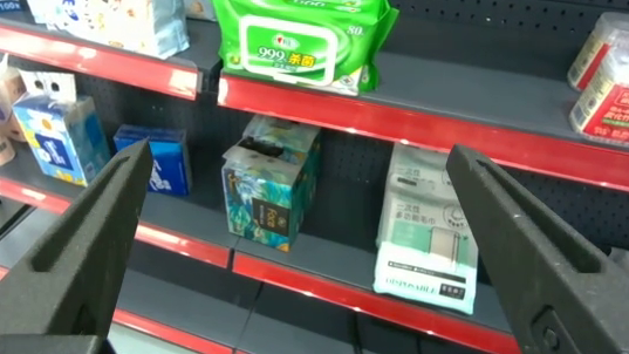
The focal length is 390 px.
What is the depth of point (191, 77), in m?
0.503
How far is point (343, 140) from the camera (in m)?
0.847
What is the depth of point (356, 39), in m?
0.412
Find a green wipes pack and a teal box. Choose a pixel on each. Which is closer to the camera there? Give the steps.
Green wipes pack: pixel (302, 35), depth ≈ 42.1 cm
Teal box: pixel (273, 182), depth ≈ 64.2 cm
Comparison: 42.1 < 64.2
Answer: green wipes pack
